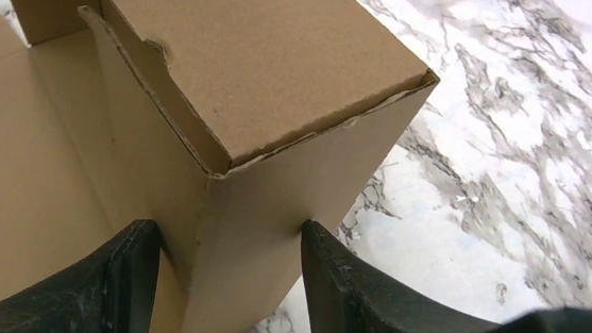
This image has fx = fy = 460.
Say the depth of the box at [266, 92]. Round it. Answer in a sentence.
Relative to the camera, the box at [266, 92] sits at a depth of 10cm.
